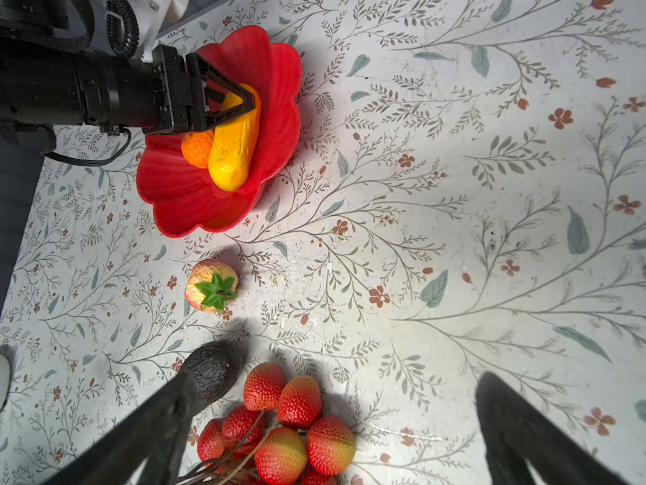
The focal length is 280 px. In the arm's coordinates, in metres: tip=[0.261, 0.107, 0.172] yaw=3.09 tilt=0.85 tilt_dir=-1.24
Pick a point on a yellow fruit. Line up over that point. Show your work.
Yellow fruit: at (234, 143)
Going straight down, the gripper lands at: (417, 352)
Error right in the image: about -0.188 m
Error up in the image: about 0.209 m
Image right, in the arm's axes = (cos(yaw), sin(yaw)) = (cos(3.09), sin(3.09)) = (-0.999, 0.052)
Image up, in the arm's axes = (-sin(yaw), cos(yaw)) = (-0.052, -0.999)
Move = error right * image right + error up * image up = -0.188 * (-0.999, 0.052) + 0.209 * (-0.052, -0.999) = (0.177, -0.219) m
New position = tip + move = (0.261, 0.107) + (0.177, -0.219) = (0.438, -0.112) m
Length of the move = sqrt(0.177^2 + (-0.219)^2) = 0.282 m
Lined up before moving (within 0.02 m)? 0.282 >= 0.02, so no
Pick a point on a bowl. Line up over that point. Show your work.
Bowl: at (280, 91)
Going straight down, the gripper lands at: (417, 352)
Error right in the image: about -0.141 m
Error up in the image: about 0.275 m
Image right, in the arm's axes = (cos(yaw), sin(yaw)) = (cos(3.09), sin(3.09)) = (-0.999, 0.052)
Image up, in the arm's axes = (-sin(yaw), cos(yaw)) = (-0.052, -0.999)
Move = error right * image right + error up * image up = -0.141 * (-0.999, 0.052) + 0.275 * (-0.052, -0.999) = (0.127, -0.282) m
New position = tip + move = (0.261, 0.107) + (0.127, -0.282) = (0.388, -0.175) m
Length of the move = sqrt(0.127^2 + (-0.282)^2) = 0.309 m
Lined up before moving (within 0.02 m)? 0.309 >= 0.02, so no
